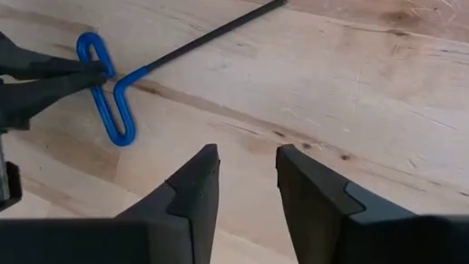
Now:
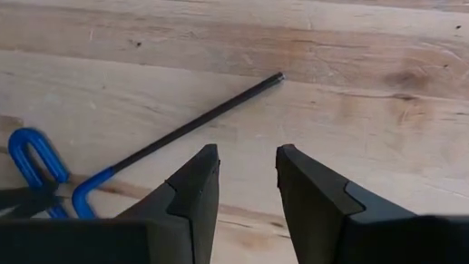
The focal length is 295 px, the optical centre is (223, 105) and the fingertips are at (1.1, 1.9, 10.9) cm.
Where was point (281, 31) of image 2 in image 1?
out of view
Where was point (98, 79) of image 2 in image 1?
[159, 1]
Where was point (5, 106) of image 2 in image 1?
[89, 18]
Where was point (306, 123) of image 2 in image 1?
[312, 48]
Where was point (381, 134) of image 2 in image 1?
[375, 63]
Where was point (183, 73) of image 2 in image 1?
[222, 1]
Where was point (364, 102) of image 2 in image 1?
[363, 34]
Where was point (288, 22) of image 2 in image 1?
out of view
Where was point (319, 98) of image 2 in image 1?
[327, 28]
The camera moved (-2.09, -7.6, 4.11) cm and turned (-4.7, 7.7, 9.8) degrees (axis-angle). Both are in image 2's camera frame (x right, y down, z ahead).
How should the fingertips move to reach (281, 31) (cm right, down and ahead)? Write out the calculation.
Match in image 1: out of view, so can't triangulate
Depth by eye: about 16.2 cm
Right of the camera = (x - centre x) * depth / focal length = (281 - 223) * 16.2 / 295 = 3.2 cm
Down from the camera = (y - centre y) * depth / focal length = (31 - 105) * 16.2 / 295 = -4.1 cm
From the fingertips = (right, down, depth) - fingertips = (3.2, -4.1, 16.2) - (1.1, 1.9, 10.9) = (2.1, -6.0, 5.3) cm
Between the fingers? no
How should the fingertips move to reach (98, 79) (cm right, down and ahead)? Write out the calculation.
Match in image 1: (159, 1)
Lens distortion: small
With the camera's turn undone = (159, 1) rotated by (4.7, -7.7, -9.8) degrees = (93, -15)
Disparity in y = -15 - 79 = -94 px
Pixels from centre = -15 - 105 = -120 px
Depth = (focal length * move down - pixels from centre * move ahead) / disparity = (295 * (-7.6) - (-120) * 4.11) / (-94) = (-2242 - (-493.2)) / (-94) = -1748.8 / (-94) = 18.6 cm
Right of the camera = (x - centre x) * depth / focal length = (98 - 223) * 18.6 / 295 = -7.9 cm
Down from the camera = (y - centre y) * depth / focal length = (79 - 105) * 18.6 / 295 = -1.6 cm
From the fingertips = (right, down, depth) - fingertips = (-7.9, -1.6, 18.6) - (1.1, 1.9, 10.9) = (-9.0, -3.5, 7.7) cm
Between the fingers? no
